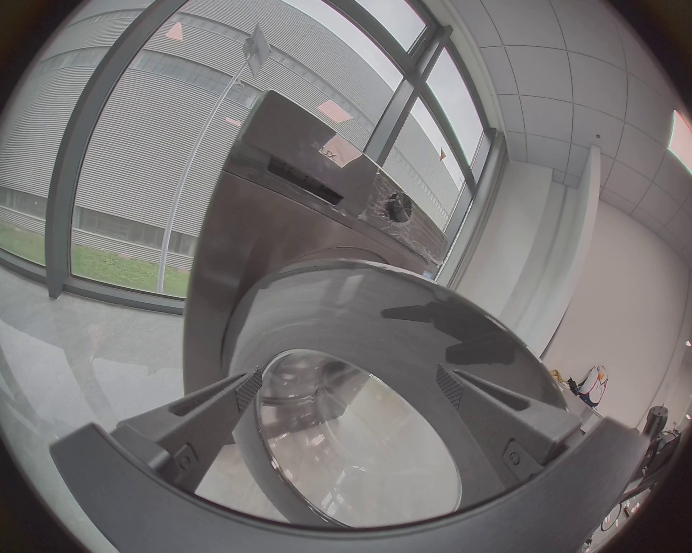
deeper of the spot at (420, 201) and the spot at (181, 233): the spot at (420, 201)
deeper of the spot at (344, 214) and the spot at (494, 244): the spot at (494, 244)
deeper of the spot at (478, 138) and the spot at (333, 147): the spot at (478, 138)
